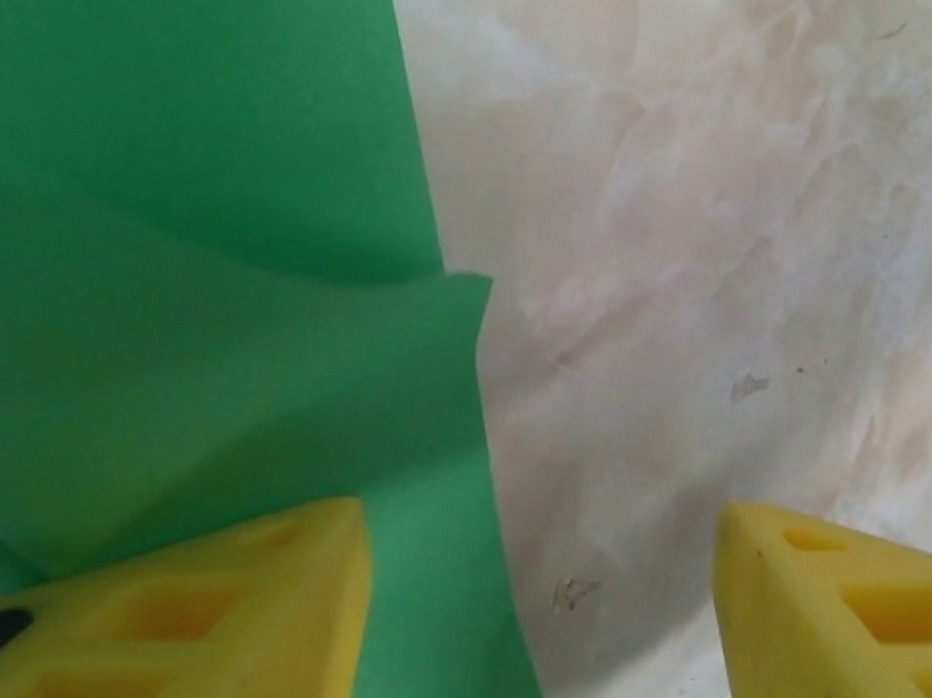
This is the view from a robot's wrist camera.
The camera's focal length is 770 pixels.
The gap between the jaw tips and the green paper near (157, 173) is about 6.0 centimetres.
